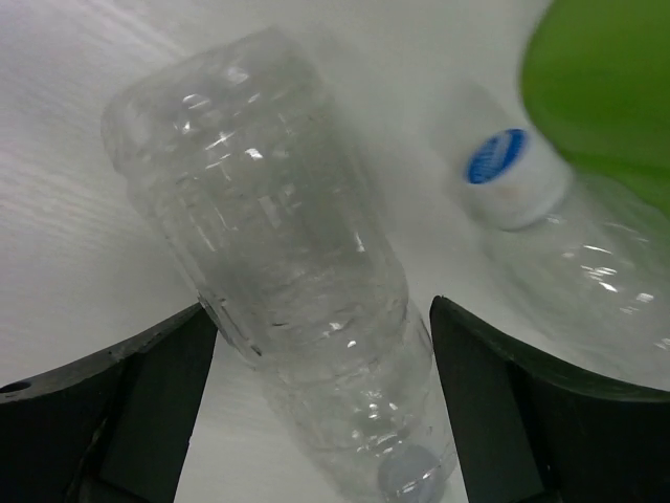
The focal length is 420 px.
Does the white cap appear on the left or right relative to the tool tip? right
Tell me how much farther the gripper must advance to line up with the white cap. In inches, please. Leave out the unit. 1.0
